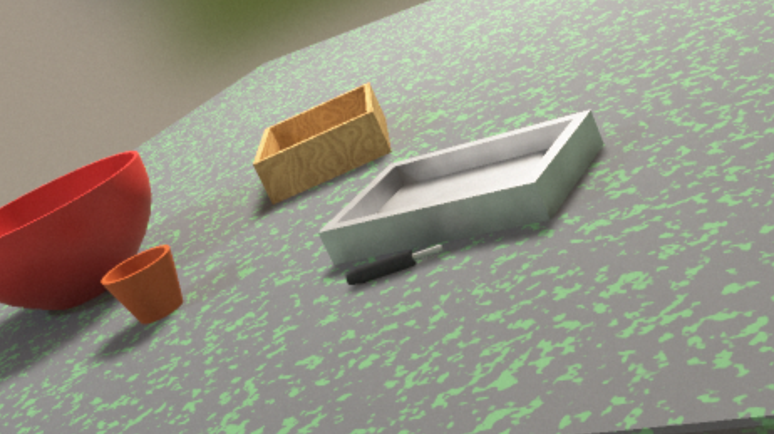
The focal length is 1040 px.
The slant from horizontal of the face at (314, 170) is 90 degrees.
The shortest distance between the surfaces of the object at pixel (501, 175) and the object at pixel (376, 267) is 17 millimetres.
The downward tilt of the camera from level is 16 degrees.
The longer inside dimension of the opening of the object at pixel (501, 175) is 134 millimetres.
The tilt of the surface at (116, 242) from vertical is 35 degrees.
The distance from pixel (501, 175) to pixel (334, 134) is 233 millimetres.
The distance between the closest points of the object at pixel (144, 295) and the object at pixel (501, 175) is 118 millimetres.
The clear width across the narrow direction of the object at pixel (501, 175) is 83 millimetres.
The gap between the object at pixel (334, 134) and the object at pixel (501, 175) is 126 millimetres.
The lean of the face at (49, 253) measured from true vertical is 17 degrees.
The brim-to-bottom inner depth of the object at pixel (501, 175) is 15 millimetres.
